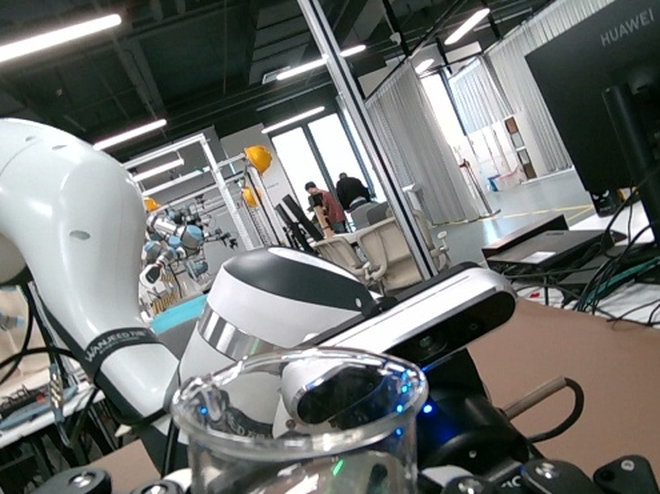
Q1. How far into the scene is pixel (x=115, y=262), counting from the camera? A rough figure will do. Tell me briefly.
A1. Pixel (x=115, y=262) sits 44 cm from the camera.

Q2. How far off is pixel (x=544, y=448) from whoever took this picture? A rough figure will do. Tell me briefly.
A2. Pixel (x=544, y=448) sits 54 cm from the camera.

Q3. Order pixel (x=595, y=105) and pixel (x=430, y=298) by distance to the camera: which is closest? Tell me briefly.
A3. Of pixel (x=595, y=105) and pixel (x=430, y=298), nearest the camera position is pixel (x=430, y=298).

